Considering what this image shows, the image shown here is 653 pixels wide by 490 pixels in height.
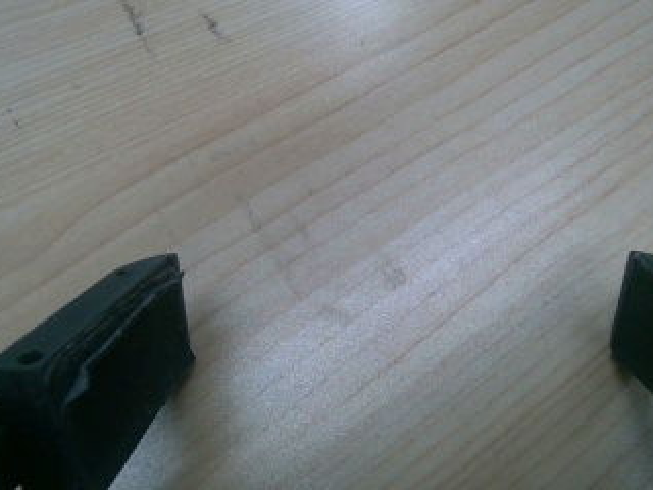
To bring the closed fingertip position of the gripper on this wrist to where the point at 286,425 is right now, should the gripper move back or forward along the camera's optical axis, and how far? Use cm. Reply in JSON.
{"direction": "back", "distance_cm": 1.8}

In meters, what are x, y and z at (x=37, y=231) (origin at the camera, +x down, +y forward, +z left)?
(-0.003, 0.118, 0.074)

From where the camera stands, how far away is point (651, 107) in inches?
4.83

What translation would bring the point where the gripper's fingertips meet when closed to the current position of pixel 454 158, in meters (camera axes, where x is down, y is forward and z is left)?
(-0.031, 0.007, -0.018)

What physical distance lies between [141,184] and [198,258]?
2.8 centimetres

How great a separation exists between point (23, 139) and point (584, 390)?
16.0cm

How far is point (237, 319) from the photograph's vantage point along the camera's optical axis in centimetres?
10.5

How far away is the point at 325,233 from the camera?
0.113 m

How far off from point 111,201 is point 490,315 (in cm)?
10.1

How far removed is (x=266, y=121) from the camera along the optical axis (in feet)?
0.420

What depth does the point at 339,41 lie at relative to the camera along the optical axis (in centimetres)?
13.9

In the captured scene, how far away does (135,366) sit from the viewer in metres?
0.071

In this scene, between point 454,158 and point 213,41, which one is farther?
point 213,41

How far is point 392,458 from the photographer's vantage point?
9.1 centimetres

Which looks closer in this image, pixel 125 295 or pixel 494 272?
pixel 125 295

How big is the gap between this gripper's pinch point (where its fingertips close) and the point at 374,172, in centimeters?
2.8

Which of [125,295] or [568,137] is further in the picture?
[568,137]

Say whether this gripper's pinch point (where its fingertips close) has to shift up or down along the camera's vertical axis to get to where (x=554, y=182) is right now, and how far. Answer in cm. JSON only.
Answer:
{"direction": "up", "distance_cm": 2.4}

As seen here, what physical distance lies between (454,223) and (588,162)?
0.141ft

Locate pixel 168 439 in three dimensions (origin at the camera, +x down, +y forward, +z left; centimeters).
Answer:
(4.1, 9.6, 3.3)

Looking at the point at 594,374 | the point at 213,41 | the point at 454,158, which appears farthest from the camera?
the point at 213,41

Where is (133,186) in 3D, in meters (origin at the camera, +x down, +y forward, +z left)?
(-0.016, 0.122, 0.052)

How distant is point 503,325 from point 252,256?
0.062 metres

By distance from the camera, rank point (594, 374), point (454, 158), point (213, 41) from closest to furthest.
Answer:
point (594, 374) → point (454, 158) → point (213, 41)

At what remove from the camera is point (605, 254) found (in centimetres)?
10.6

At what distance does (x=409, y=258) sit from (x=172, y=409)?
0.064m

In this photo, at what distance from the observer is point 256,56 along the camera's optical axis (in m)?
0.139
